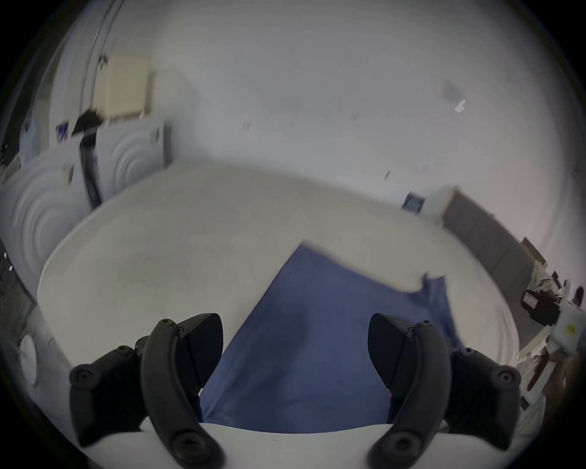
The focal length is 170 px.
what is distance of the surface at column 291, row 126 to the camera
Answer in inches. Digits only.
36.6
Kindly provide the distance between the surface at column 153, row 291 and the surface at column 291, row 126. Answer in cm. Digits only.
105.4
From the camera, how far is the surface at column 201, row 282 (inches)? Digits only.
13.6
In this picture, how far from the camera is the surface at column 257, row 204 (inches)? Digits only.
26.4
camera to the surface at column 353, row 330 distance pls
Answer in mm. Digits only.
327
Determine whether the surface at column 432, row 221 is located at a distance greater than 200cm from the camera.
no
